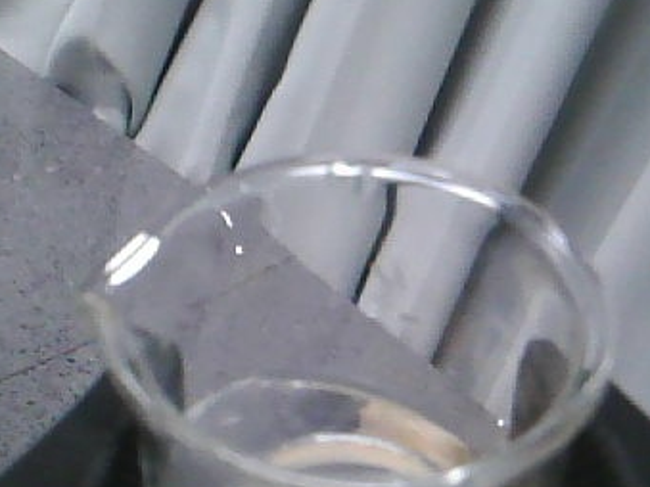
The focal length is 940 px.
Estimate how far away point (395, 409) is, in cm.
14.2
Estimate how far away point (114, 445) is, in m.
0.09
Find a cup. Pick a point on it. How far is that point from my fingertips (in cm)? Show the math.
Where the fingertips would meet: pixel (363, 409), depth ≈ 11.7 cm
Cup: pixel (378, 463), depth ≈ 13.3 cm
Ahead = object depth - fingertip depth = 13.3 - 11.7 = 1.6 cm
Right of the fingertips ≈ 0.2 cm
Down from the fingertips ≈ 1.2 cm
Straight-line distance = √(ahead² + right² + down²) = √(1.6² + 0.2² + 1.2²) = 2.0 cm
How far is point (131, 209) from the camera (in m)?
0.60
